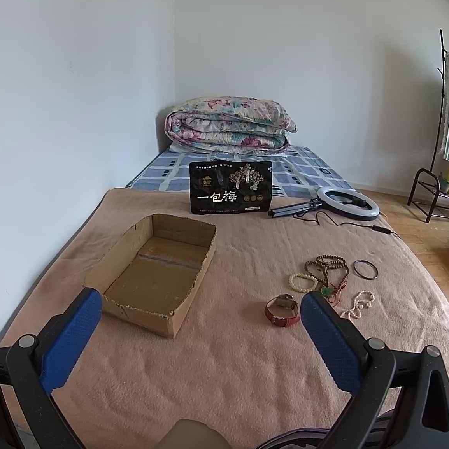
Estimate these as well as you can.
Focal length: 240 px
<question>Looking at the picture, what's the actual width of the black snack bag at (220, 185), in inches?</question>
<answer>Around 5.7 inches across.</answer>
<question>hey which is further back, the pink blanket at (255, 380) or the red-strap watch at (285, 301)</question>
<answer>The red-strap watch sits farther back.</answer>
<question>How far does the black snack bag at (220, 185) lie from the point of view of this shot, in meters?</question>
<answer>I'd say 0.661 meters.</answer>
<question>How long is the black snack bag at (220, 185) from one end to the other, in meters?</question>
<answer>I'd put the black snack bag at (220, 185) at 0.234 meters.</answer>
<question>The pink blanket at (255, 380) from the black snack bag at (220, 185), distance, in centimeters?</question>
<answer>Roughly 50.3 centimeters in a straight line.</answer>
